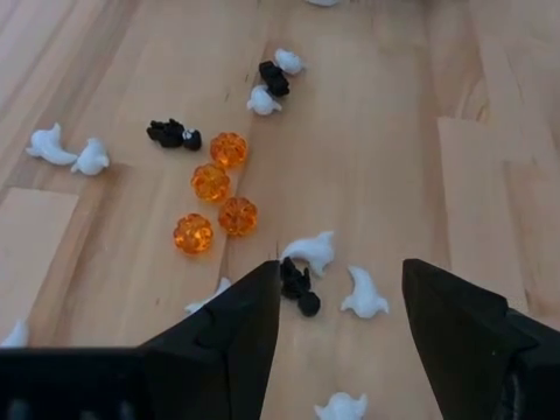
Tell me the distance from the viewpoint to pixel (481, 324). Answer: 6.7cm
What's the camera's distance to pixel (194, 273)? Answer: 22.0cm
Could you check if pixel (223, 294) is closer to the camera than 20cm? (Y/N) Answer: Y
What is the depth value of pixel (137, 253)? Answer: 22.5cm
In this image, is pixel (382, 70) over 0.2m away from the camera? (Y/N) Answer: Y
